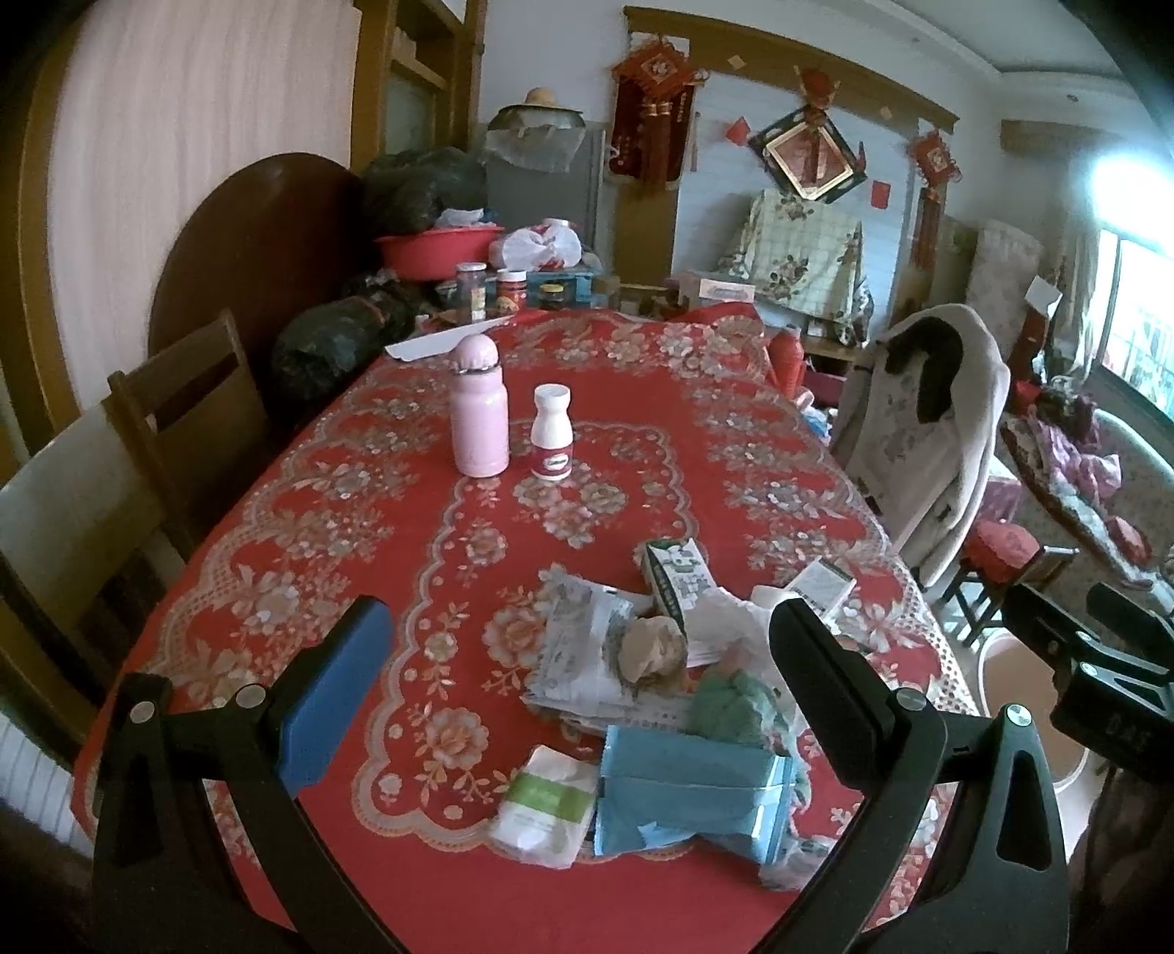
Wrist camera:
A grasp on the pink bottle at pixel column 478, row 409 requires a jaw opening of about 65 mm.
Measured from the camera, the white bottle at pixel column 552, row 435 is 509 mm away.
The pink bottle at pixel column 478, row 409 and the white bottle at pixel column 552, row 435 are 88 mm apart.
